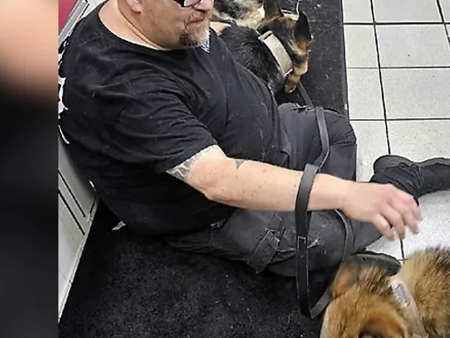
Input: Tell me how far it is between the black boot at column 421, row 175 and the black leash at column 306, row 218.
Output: ~0.61 m.
